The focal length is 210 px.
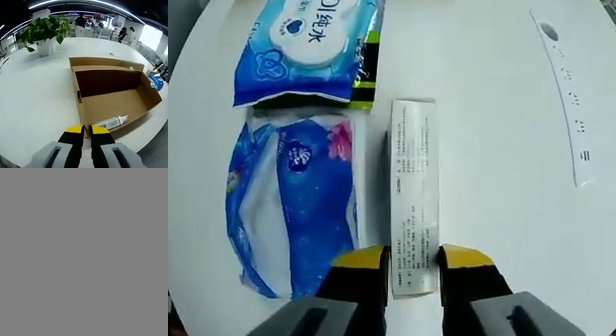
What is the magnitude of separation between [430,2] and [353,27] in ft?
0.429

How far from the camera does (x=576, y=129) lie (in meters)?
0.204

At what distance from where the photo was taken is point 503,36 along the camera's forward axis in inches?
8.21

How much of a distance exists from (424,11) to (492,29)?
0.091 m

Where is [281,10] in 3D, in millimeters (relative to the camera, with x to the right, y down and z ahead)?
(-109, -143, 140)

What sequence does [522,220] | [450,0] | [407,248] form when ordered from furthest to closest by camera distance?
[450,0], [522,220], [407,248]

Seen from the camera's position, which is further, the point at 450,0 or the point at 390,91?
the point at 450,0

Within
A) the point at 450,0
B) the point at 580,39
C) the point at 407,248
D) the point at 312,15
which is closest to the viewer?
the point at 407,248

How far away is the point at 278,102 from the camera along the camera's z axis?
0.171 meters

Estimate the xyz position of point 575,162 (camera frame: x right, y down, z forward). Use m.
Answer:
(0.231, -0.002, 0.199)

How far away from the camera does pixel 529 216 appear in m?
0.185

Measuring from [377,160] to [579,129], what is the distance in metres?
0.271

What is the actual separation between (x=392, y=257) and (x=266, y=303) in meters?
0.161

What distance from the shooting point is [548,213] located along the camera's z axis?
188 mm

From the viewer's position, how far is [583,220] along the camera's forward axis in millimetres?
192

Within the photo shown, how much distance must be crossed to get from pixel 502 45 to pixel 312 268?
29.4 centimetres

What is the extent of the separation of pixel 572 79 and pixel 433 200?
304 mm

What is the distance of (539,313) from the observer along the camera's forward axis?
43 millimetres

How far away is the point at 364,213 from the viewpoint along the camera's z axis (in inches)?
6.78

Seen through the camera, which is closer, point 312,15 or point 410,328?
point 312,15

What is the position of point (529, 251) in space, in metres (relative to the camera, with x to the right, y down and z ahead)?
(0.143, 0.093, 0.181)

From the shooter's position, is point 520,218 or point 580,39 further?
point 580,39

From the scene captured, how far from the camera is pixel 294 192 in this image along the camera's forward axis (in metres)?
0.112
